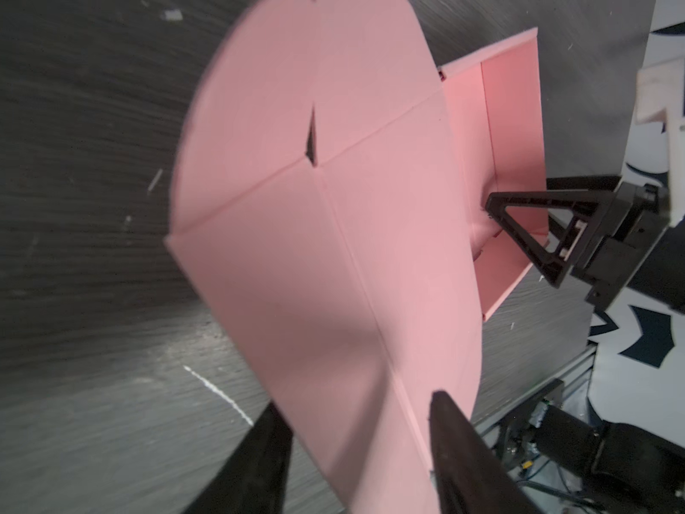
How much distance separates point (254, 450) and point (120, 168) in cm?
10.1

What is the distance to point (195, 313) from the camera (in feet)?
0.434

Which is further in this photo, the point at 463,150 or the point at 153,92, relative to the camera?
the point at 463,150

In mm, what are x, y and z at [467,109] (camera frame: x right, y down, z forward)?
(97, -106, 212)

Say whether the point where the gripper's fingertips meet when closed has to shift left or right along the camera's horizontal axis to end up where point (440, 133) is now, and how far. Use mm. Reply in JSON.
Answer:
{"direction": "right", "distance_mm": 42}

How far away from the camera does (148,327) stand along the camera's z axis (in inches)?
4.86

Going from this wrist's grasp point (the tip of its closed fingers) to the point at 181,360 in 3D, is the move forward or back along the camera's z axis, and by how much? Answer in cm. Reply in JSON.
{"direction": "forward", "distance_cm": 3.7}

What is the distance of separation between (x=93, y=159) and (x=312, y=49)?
88mm

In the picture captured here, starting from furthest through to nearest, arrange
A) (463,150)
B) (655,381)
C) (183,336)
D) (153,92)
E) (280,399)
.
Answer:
(655,381) → (463,150) → (183,336) → (153,92) → (280,399)

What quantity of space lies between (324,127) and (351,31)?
29 mm

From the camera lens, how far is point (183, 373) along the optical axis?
134 millimetres

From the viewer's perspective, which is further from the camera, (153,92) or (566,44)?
(566,44)

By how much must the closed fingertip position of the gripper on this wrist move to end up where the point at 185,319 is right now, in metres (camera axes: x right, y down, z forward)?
(-0.073, -0.022, 0.035)

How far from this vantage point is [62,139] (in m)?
0.099

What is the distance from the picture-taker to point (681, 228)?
0.167 metres

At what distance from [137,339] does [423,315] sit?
4.63 inches

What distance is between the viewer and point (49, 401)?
4.37 inches

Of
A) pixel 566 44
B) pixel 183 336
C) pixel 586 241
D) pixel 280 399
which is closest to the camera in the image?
pixel 280 399

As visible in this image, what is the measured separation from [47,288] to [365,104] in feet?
0.400

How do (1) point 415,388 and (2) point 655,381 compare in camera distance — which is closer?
(1) point 415,388

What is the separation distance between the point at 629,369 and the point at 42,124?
0.836m

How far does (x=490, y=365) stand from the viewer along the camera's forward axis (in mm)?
310

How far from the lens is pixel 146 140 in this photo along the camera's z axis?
0.111m

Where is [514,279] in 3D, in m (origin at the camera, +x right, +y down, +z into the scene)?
(0.140, 0.017, 0.225)

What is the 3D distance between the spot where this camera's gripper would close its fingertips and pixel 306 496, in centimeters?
13.7

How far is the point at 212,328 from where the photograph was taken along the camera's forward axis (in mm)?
137

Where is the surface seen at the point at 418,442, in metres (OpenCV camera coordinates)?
(0.031, 0.068, 0.115)
